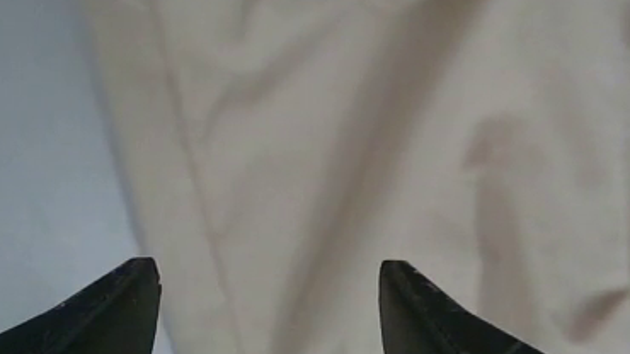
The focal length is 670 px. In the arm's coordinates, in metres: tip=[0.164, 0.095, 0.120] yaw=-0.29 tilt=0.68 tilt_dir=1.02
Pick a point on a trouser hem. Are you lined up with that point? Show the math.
Trouser hem: pixel (438, 125)
Where the gripper would land if lowered straight down: (227, 175)
Gap right in the picture ≈ 0.087 m
Gap up in the picture ≈ 0.017 m
Picture right, in the arm's axes = (cos(yaw), sin(yaw)) = (cos(-0.29), sin(-0.29)) = (0.958, -0.286)
Picture up, in the arm's axes = (-sin(yaw), cos(yaw)) = (0.286, 0.958)
Move = gap right × picture right + gap up × picture up = 0.087 × (0.958, -0.286) + 0.017 × (0.286, 0.958) = (0.088, -0.009) m
New position = tip + move = (0.164, 0.095) + (0.088, -0.009) = (0.252, 0.086) m
Distance to move = √(0.088² + (-0.009)²) = 0.088 m
Lined up (within 0.02 m)? 0.088 ≥ 0.02, so no
